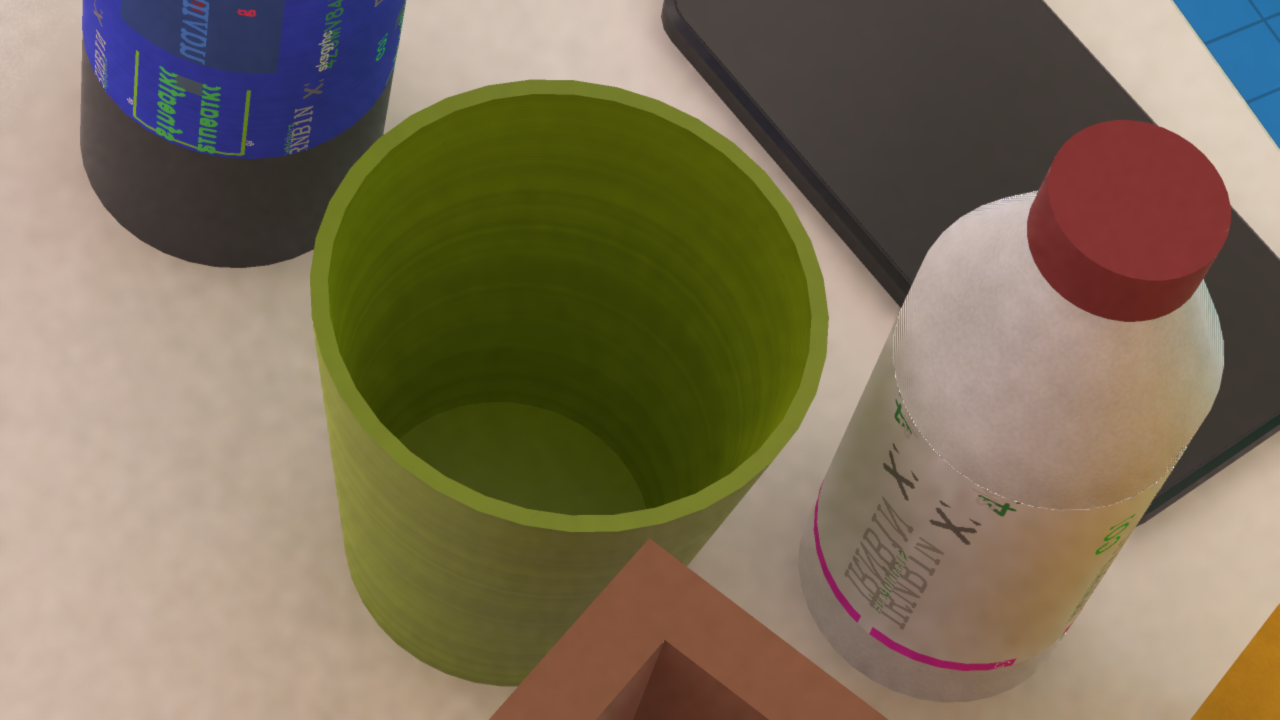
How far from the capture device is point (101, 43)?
1.992 feet

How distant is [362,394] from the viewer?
1.971 ft

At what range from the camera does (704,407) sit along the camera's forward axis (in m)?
0.604

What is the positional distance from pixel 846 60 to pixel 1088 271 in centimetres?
17.8

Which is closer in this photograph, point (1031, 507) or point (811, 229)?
point (1031, 507)

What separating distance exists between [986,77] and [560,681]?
247mm

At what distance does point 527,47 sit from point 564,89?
11.7cm

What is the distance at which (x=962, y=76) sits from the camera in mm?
691

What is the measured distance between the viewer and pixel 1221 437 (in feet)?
2.155

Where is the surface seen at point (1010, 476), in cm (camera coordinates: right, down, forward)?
(6.2, 1.9, 55.1)

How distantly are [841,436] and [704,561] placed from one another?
0.133 feet

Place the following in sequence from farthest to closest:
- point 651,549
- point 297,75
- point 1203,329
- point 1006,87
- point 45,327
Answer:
point 1006,87
point 45,327
point 297,75
point 1203,329
point 651,549

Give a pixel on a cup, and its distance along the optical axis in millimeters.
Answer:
[550, 357], 628 millimeters

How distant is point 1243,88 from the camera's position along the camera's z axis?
160.7cm

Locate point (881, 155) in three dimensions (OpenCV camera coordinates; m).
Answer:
(0.050, -0.042, 0.677)

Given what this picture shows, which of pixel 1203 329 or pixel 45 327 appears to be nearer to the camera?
pixel 1203 329

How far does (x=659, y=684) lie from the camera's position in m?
0.503

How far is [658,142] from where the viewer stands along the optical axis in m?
0.576
